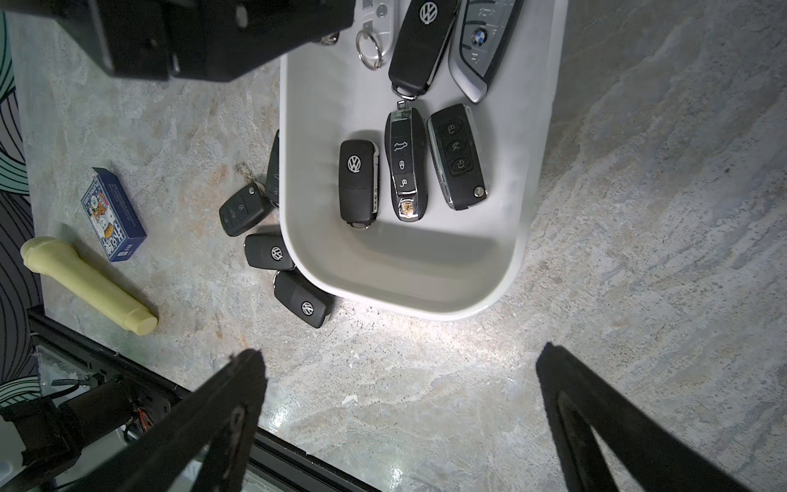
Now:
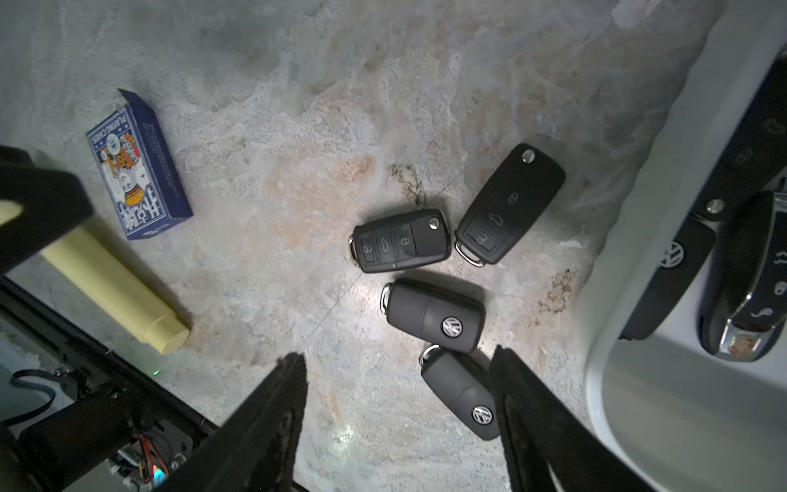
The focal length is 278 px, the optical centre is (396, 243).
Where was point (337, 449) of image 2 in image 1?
hidden
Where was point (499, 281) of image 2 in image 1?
hidden
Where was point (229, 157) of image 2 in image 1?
[158, 192]
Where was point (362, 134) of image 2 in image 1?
[218, 152]
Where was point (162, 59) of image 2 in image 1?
[115, 144]
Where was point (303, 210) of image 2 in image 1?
[199, 211]
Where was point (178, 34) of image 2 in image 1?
[121, 126]
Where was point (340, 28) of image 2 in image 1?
[195, 94]
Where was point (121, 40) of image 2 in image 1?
[94, 140]
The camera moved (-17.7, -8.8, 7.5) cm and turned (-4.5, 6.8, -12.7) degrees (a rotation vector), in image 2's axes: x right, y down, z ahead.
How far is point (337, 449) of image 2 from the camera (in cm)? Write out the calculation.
Match in image 1: hidden, so can't triangulate
Depth by eye ≈ 21.9 cm
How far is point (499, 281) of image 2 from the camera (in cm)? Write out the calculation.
Match in image 1: hidden, so can't triangulate
Depth by eye ≈ 17.7 cm
